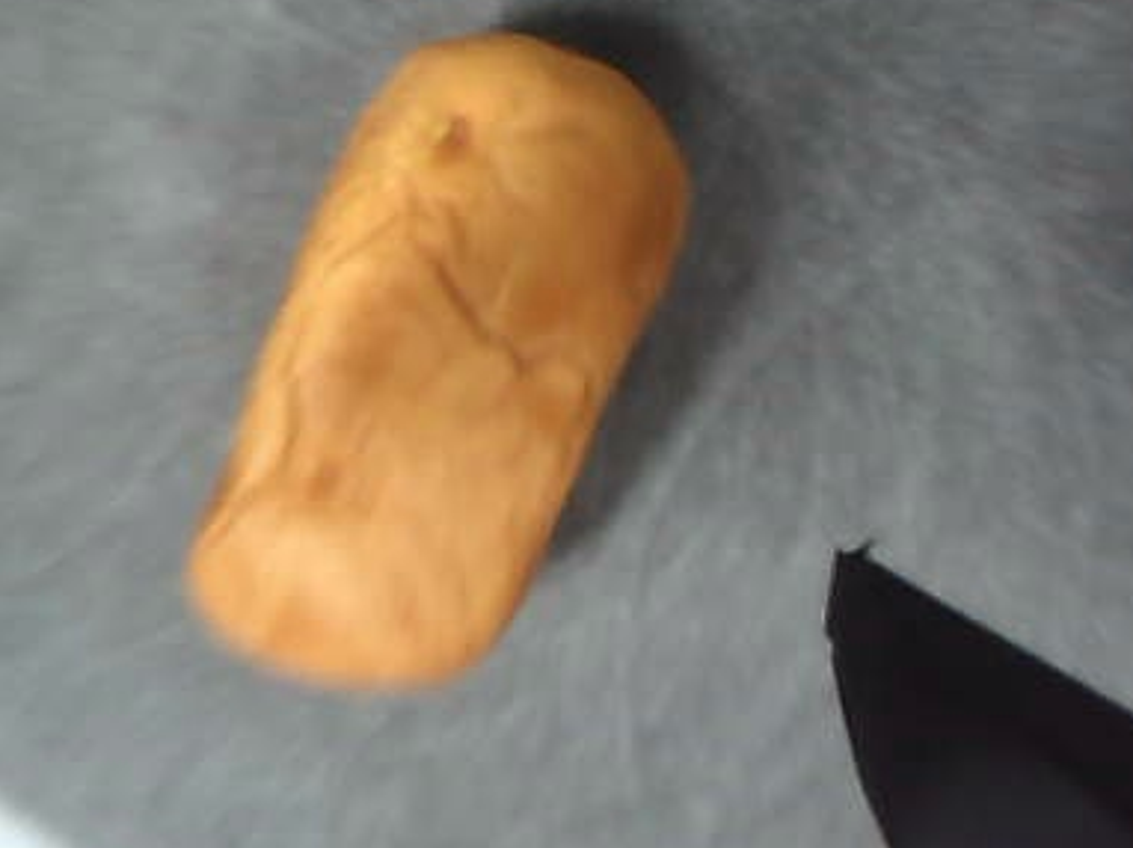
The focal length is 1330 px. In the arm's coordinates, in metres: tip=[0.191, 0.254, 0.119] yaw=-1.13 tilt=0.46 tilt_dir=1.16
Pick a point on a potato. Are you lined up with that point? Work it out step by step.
Potato: at (499, 226)
Where the gripper would land: (510, 515)
Gap right in the image: about -0.002 m
Gap up in the image: about 0.035 m
Image right, in the arm's axes = (cos(yaw), sin(yaw)) = (cos(-1.13), sin(-1.13)) = (0.427, -0.904)
Image up, in the arm's axes = (-sin(yaw), cos(yaw)) = (0.904, 0.427)
Move = gap right * image right + gap up * image up = -0.002 * (0.427, -0.904) + 0.035 * (0.904, 0.427) = (0.031, 0.017) m
Goal = tip + move = (0.191, 0.254) + (0.031, 0.017) = (0.222, 0.271) m
Length of the move = sqrt(0.031^2 + 0.017^2) = 0.035 m
Lined up (within 0.02 m)? 0.035 >= 0.02, so no
